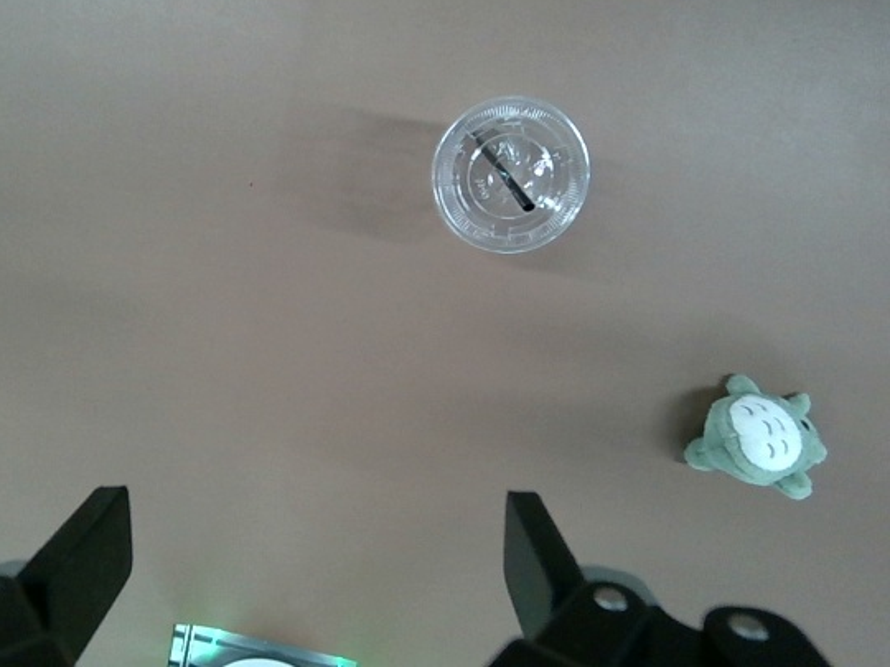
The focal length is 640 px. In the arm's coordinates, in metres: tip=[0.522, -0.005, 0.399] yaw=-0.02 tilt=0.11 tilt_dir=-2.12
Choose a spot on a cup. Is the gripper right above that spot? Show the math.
Cup: pixel (510, 177)
Spot straight below the gripper: (374, 247)
Gap right in the picture ≈ 0.091 m
Gap up in the picture ≈ 0.069 m
Picture right, in the arm's axes = (cos(yaw), sin(yaw)) = (cos(-0.02), sin(-0.02)) = (1.000, -0.020)
Picture up, in the arm's axes = (-sin(yaw), cos(yaw)) = (0.020, 1.000)
Move = gap right × picture right + gap up × picture up = 0.091 × (1.000, -0.020) + 0.069 × (0.020, 1.000) = (0.092, 0.067) m
New position = tip + move = (0.522, -0.005) + (0.092, 0.067) = (0.614, 0.062) m
Distance to move = √(0.092² + 0.067²) = 0.114 m
Lined up (within 0.02 m)? 0.114 ≥ 0.02, so no
